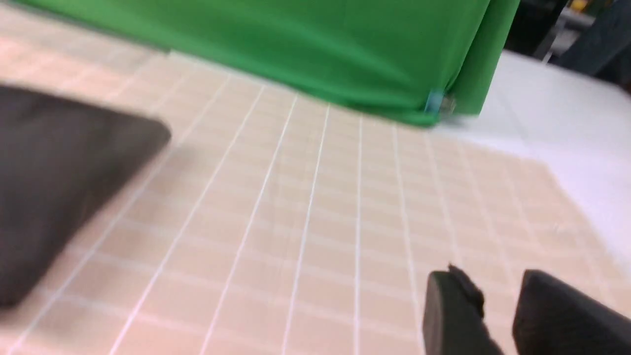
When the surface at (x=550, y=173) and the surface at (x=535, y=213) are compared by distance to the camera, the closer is the surface at (x=535, y=213).
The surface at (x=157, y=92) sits 54.1 centimetres from the camera.
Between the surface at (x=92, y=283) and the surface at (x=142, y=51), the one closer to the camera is the surface at (x=92, y=283).
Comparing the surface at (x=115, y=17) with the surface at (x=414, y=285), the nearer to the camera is the surface at (x=414, y=285).
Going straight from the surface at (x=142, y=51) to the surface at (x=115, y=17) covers 5.6 centimetres.
